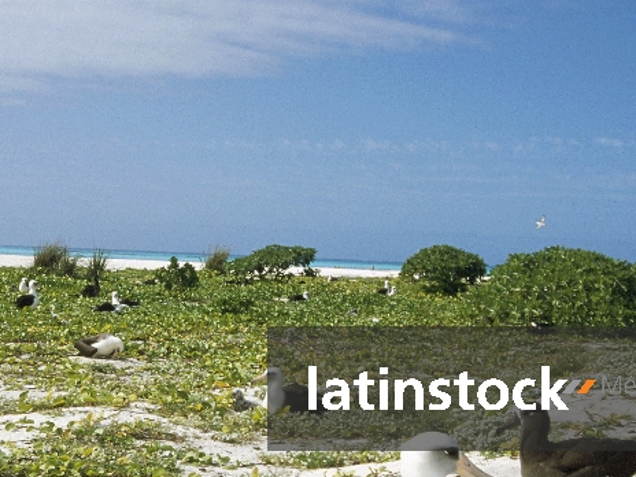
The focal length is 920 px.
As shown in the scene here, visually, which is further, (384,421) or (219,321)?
(219,321)

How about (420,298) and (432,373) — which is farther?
(420,298)

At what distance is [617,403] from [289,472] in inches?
128

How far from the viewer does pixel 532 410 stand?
7.09m

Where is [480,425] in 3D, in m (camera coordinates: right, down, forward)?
(1.55, 1.81, 9.11)

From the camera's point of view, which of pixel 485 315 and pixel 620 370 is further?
pixel 485 315

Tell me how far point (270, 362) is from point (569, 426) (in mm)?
5736

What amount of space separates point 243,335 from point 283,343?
3.73ft

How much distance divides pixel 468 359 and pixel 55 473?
7.35 m

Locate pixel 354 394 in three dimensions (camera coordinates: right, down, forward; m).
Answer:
(0.45, 1.96, 11.70)

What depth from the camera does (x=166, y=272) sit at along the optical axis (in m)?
24.1

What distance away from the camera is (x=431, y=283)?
1086 inches

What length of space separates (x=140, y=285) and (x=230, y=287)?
2547 mm

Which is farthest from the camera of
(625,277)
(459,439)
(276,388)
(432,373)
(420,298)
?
(420,298)

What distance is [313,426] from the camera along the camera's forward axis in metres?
9.91

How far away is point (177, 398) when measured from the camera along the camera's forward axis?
35.3ft

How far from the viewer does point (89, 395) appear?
34.8 ft

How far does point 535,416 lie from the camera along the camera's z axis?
6915 mm

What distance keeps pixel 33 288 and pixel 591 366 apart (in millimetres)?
13063

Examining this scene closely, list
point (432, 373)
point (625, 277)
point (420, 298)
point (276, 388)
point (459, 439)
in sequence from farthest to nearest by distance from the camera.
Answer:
1. point (420, 298)
2. point (625, 277)
3. point (432, 373)
4. point (276, 388)
5. point (459, 439)

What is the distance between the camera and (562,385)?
991cm

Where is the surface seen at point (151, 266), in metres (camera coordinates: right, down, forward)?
(-10.02, 1.70, 54.58)

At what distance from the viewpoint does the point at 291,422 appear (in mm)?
9968
